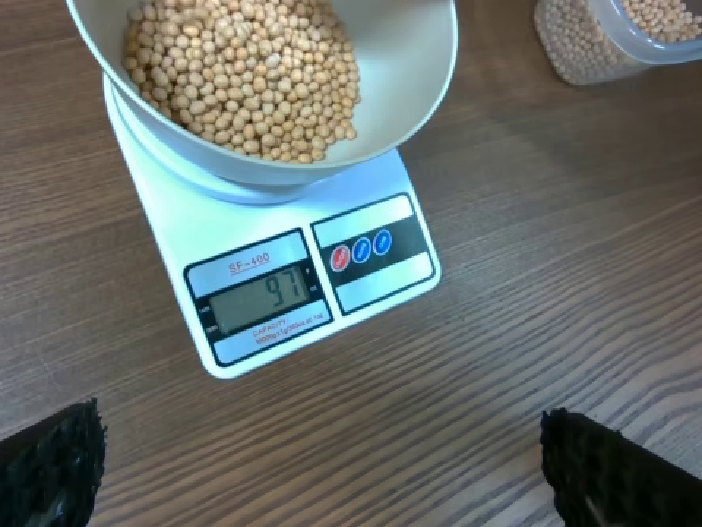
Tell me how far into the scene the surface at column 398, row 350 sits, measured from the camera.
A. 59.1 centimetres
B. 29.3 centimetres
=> B. 29.3 centimetres
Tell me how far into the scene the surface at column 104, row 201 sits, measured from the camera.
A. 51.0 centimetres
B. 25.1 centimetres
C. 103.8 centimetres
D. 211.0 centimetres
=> B. 25.1 centimetres
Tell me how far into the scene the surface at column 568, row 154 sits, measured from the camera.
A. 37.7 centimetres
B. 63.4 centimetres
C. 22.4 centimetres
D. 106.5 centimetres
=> A. 37.7 centimetres
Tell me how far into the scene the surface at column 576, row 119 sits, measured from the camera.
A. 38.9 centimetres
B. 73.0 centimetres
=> A. 38.9 centimetres
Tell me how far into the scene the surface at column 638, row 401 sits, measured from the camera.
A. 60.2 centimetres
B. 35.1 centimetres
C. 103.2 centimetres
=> B. 35.1 centimetres
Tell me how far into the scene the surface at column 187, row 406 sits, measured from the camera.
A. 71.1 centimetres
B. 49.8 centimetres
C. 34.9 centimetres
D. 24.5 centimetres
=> D. 24.5 centimetres
